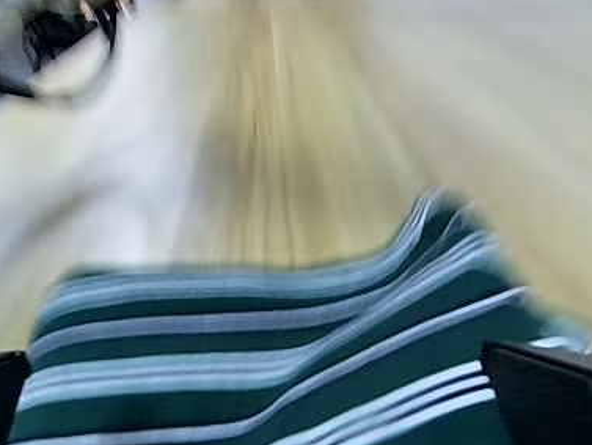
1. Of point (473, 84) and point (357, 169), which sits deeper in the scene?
point (473, 84)
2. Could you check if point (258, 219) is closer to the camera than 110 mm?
no
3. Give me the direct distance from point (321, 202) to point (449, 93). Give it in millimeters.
181
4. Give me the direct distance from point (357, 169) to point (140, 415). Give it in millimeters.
186
